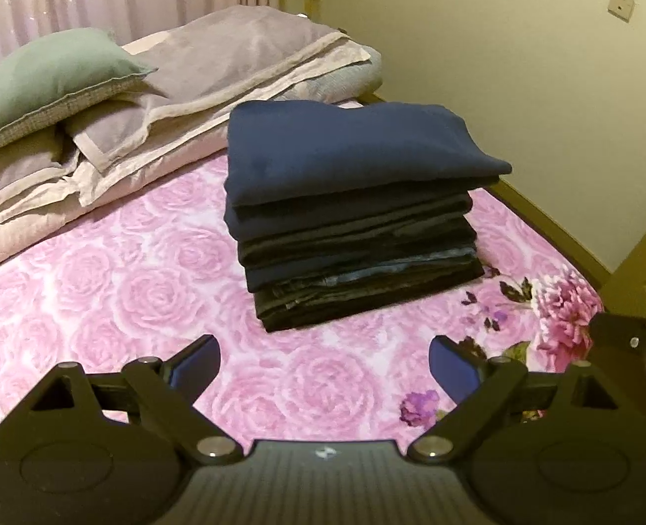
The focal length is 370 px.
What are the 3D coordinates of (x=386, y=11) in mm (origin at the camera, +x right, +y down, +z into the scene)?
(295, -1182, 1415)

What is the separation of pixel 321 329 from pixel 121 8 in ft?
5.00

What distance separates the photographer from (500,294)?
1.887ft

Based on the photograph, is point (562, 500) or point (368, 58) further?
point (368, 58)

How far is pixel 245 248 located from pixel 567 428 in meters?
0.41

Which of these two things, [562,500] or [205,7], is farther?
[205,7]

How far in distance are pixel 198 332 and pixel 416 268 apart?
1.046ft

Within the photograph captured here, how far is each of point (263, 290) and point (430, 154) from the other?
26.8 cm

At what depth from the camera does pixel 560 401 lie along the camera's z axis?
2.64 inches

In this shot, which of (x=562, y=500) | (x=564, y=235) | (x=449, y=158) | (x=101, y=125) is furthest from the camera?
(x=564, y=235)

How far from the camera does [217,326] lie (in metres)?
0.50

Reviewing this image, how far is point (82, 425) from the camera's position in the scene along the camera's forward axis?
58 mm

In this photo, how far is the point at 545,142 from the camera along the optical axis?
118.6 cm

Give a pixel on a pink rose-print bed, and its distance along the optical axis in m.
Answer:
(85, 290), 0.520 m

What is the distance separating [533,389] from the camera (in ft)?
0.26

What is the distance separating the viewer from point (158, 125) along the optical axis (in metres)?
0.59

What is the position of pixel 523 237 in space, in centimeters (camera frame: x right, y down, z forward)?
(40.4, -4.7, 66.2)

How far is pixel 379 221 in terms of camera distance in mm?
434
